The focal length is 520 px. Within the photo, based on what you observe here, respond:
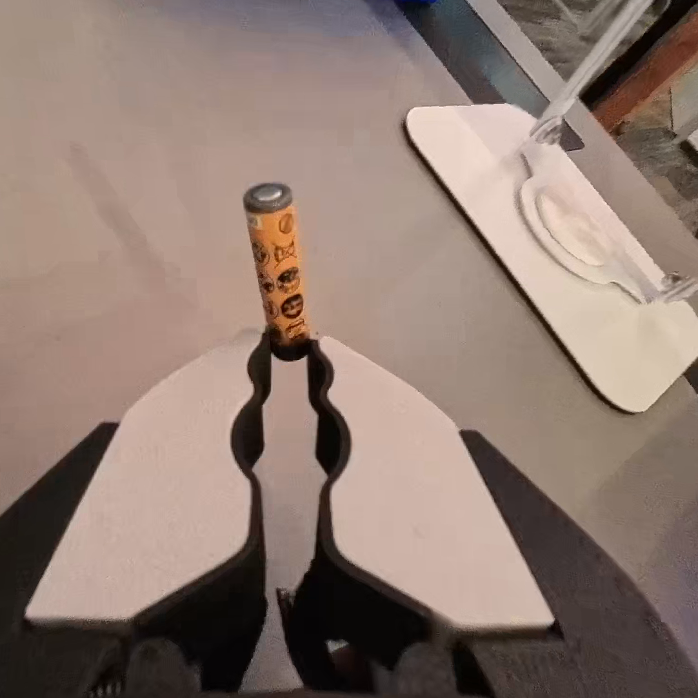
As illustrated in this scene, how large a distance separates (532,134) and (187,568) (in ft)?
1.27

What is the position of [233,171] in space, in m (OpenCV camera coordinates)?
(-0.055, -0.080, 0.237)

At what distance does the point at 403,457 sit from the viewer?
0.09m

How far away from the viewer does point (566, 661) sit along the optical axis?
6.1 cm

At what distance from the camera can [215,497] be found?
0.252ft

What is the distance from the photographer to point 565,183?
1.300ft

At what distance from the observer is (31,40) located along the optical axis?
21.2cm

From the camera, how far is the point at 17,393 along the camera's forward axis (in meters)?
0.14

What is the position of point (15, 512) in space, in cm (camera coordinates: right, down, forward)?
(-5.0, 2.4, 7.0)

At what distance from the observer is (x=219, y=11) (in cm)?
29.6

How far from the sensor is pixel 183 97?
244mm

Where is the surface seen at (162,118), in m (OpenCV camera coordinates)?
(-0.085, -0.102, 0.229)

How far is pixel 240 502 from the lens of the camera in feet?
0.25
